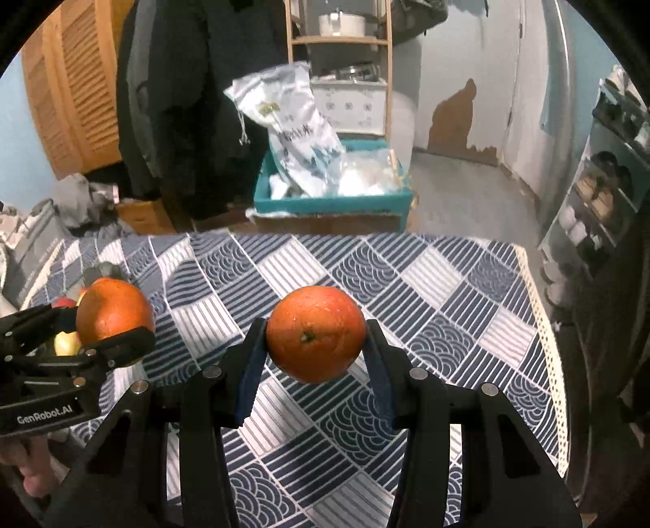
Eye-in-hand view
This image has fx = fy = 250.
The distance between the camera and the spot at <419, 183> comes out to 1215 millimeters.
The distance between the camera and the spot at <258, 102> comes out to 451 millimeters.
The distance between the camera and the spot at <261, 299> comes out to 339 millimeters.
